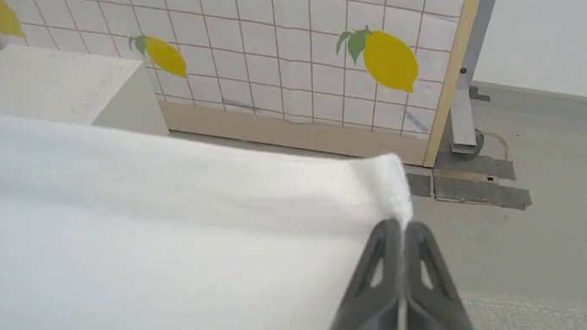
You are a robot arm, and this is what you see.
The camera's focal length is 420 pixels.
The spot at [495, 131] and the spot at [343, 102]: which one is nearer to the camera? the spot at [343, 102]
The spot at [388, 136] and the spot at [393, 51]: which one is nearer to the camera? the spot at [393, 51]
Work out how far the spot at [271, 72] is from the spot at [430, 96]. 0.242 m
